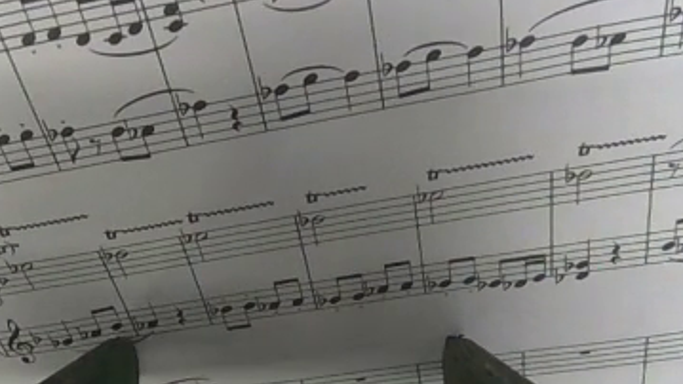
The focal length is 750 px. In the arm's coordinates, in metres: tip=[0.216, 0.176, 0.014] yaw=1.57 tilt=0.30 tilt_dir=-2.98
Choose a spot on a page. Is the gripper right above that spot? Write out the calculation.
Page: at (286, 94)
Spot straight below the gripper: (287, 355)
Offset right in the image ≈ 0.000 m
Offset up in the image ≈ 0.056 m
Image right, in the arm's axes = (cos(yaw), sin(yaw)) = (cos(1.57), sin(1.57)) = (0.001, 1.000)
Image up, in the arm's axes = (-sin(yaw), cos(yaw)) = (-1.000, 0.001)
Move = offset right * image right + offset up * image up = 0.000 * (0.001, 1.000) + 0.056 * (-1.000, 0.001) = (-0.056, 0.000) m
Goal = tip + move = (0.216, 0.176) + (-0.056, 0.000) = (0.160, 0.176) m
Distance to move = sqrt((-0.056)^2 + 0.000^2) = 0.056 m
Lined up (within 0.02 m)? 0.056 >= 0.02, so no
